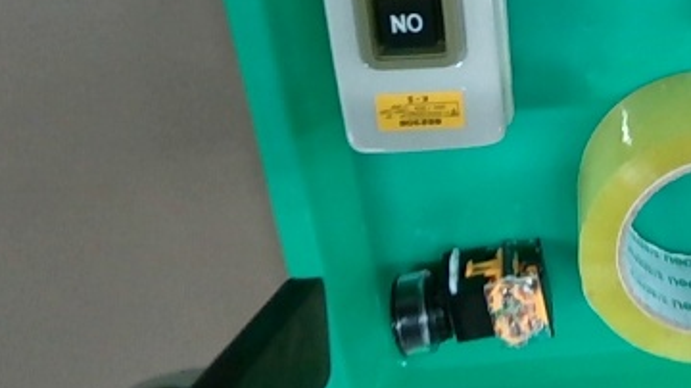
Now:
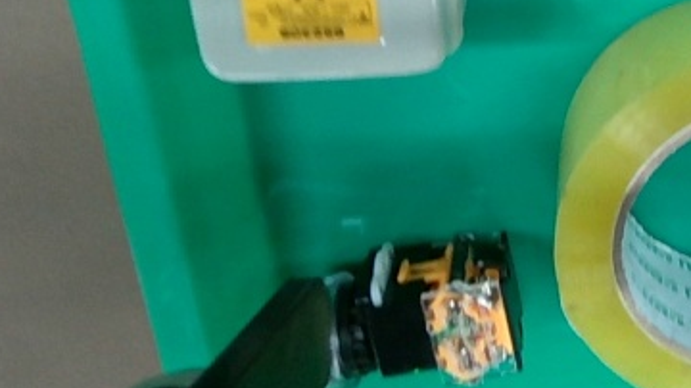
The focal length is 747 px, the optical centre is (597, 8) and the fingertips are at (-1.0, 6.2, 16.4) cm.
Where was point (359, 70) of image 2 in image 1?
[451, 144]
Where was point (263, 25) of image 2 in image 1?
[389, 119]
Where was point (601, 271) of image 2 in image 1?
[610, 268]
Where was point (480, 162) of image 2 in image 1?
[521, 189]
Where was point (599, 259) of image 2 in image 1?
[609, 259]
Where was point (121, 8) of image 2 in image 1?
[283, 103]
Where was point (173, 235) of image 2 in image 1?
[314, 248]
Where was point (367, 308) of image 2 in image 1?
[446, 295]
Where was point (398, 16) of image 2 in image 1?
[477, 110]
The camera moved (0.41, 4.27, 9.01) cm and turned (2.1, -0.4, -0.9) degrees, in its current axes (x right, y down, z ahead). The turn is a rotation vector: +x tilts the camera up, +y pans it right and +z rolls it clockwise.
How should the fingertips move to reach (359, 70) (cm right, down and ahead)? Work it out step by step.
In image 1: (451, 144)
Lens distortion: small
Corrected for the turn = (451, 144) rotated by (-2.1, 0.4, 0.9) degrees = (453, 170)
Parallax in y = 170 - 70 = 100 px
Pixels from centre = 170 - 8 = 162 px
Depth = (focal length * move down - pixels from centre * move ahead) / parallax = (747 * 4.27 - 162 * 9.01) / 100 = (3189.69 - 1459.62) / 100 = 1730.07 / 100 = 17.3 cm
Right of the camera = (x - centre x) * depth / focal length = (359 - 597) * 17.3 / 747 = -5.5 cm
Down from the camera = (y - centre y) * depth / focal length = (70 - 8) * 17.3 / 747 = 1.4 cm
From the fingertips = (right, down, depth) - fingertips = (-5.5, 1.4, 17.3) - (-1.0, 6.2, 16.4) = (-4.5, -4.8, 0.9) cm
Between the fingers? no
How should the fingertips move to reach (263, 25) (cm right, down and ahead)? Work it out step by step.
In image 1: (389, 119)
Lens distortion: small
Corrected for the turn = (389, 119) rotated by (-2.1, 0.4, 0.9) degrees = (391, 144)
Parallax in x = 391 - 263 = 128 px
Pixels from centre = 391 - 597 = -206 px
Depth = (focal length * move right - pixels from centre * move ahead) / parallax = (747 * 0.41 - (-206) * 9.01) / 128 = (306.27 - (-1856.06)) / 128 = 2162.33 / 128 = 16.9 cm
Right of the camera = (x - centre x) * depth / focal length = (263 - 597) * 16.9 / 747 = -7.6 cm
Down from the camera = (y - centre y) * depth / focal length = (25 - 8) * 16.9 / 747 = 0.4 cm
From the fingertips = (right, down, depth) - fingertips = (-7.6, 0.4, 16.9) - (-1.0, 6.2, 16.4) = (-6.6, -5.8, 0.5) cm
Between the fingers? no
